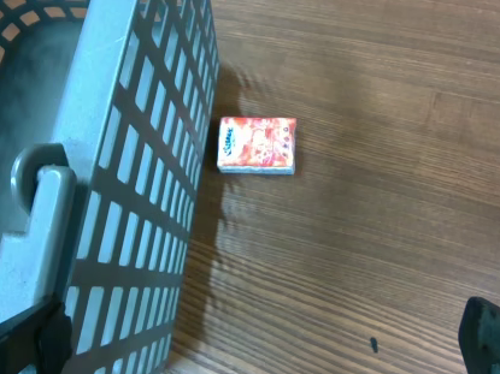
The small red box @ <256, 137> width? (Unit: inches) Round it. 3
How much is the distance from the grey plastic lattice basket @ <9, 78> to the small red box @ <256, 137>? (Unit: inches) Round it. 11
